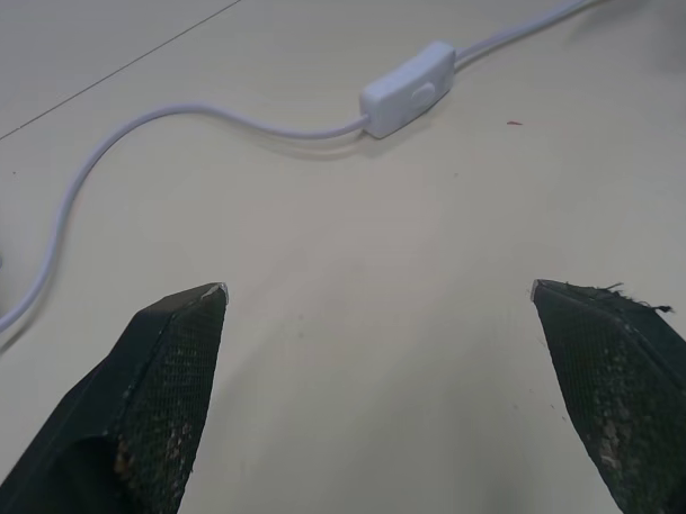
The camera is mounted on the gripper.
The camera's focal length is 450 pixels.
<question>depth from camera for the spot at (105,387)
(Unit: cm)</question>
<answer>Estimated at 6.2 centimetres.</answer>
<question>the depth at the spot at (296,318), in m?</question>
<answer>Roughly 0.164 metres.</answer>
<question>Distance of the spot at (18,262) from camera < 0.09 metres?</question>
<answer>nope</answer>
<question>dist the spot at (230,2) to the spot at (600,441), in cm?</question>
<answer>Around 35.0 centimetres.</answer>
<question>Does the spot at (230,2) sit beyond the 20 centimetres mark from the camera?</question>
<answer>yep</answer>
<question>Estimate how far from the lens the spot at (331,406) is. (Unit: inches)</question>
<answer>It's about 5.5 inches away.</answer>
